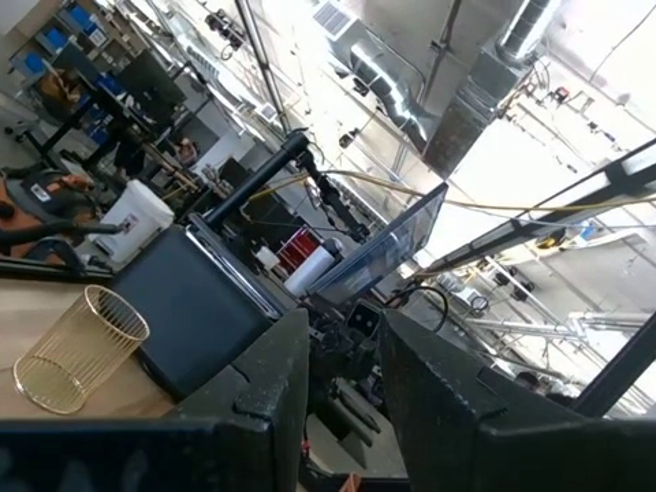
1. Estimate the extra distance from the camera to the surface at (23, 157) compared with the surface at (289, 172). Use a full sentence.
The surface at (23, 157) is farther from the camera than the surface at (289, 172) by 2.39 m.
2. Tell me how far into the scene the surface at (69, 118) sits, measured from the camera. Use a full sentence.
From the viewpoint of this photo, the surface at (69, 118) is 4.32 m away.
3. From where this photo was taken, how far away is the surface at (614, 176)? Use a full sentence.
The z-distance from the camera to the surface at (614, 176) is 1.68 m.
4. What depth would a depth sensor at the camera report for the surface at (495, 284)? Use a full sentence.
Relative to the camera, the surface at (495, 284) sits at a depth of 4.56 m.
